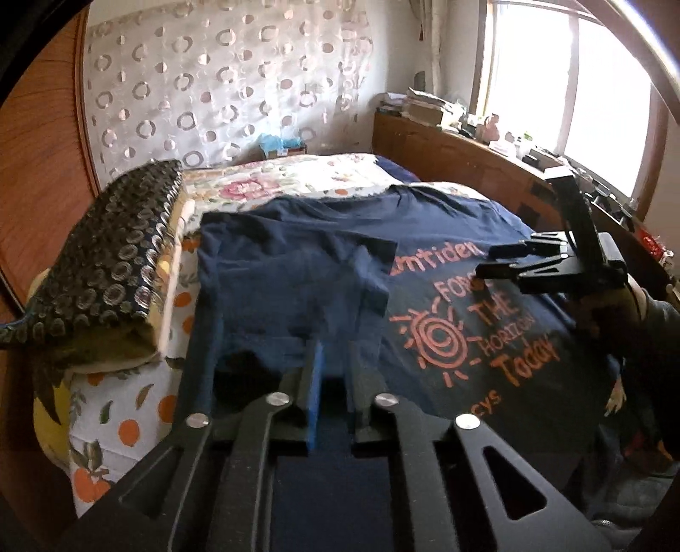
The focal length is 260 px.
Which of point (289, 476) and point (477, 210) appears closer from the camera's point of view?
point (289, 476)

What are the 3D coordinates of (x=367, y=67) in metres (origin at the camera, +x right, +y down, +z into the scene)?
(0.288, -1.771, 1.561)

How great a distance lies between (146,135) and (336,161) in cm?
136.2

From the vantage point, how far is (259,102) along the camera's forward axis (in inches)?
58.89

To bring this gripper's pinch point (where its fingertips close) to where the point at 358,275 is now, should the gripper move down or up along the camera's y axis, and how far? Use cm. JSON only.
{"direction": "up", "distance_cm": 4.5}

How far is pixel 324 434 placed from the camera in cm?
13.9

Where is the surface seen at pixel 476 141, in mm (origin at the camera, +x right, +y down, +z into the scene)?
(950, -963, 1351)

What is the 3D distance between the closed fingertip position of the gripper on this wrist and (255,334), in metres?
0.073

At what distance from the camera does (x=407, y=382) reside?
0.169 metres

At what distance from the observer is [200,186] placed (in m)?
1.007

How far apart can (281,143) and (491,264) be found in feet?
5.946

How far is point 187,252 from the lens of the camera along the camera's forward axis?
0.855 ft

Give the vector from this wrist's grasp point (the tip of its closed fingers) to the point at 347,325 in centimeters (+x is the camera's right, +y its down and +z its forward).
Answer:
(1.2, -0.6, 6.6)

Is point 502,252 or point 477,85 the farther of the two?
point 477,85

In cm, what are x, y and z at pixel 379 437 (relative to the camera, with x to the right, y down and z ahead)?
(1.3, 4.2, 6.5)

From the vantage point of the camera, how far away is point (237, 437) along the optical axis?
0.192ft

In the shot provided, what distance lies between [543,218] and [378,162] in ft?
3.183

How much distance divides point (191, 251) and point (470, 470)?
30.1cm

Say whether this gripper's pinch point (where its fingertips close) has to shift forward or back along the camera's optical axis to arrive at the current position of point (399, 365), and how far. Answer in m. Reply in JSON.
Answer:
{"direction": "forward", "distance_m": 0.048}

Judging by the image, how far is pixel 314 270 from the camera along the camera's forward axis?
0.792 feet

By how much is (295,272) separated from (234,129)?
1850 millimetres

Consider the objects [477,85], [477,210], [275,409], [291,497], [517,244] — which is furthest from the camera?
[477,85]

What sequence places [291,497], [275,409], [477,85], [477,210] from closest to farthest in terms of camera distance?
[275,409] < [291,497] < [477,210] < [477,85]

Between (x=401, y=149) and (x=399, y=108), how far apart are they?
36.6 centimetres

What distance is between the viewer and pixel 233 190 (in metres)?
0.976

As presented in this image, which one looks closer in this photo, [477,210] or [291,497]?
[291,497]

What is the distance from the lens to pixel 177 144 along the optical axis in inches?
55.58
